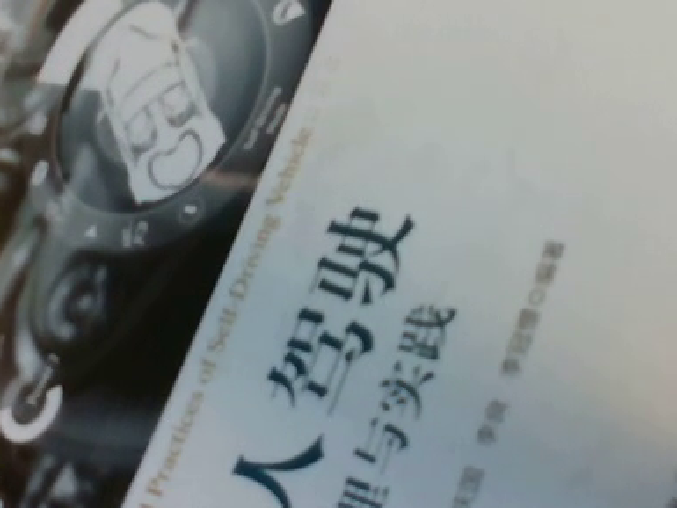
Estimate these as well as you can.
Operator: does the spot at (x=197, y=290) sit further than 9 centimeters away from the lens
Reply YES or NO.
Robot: YES
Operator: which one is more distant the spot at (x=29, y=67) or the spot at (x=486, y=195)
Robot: spot at (x=29, y=67)
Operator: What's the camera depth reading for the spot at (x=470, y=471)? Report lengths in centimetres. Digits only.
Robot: 15.2
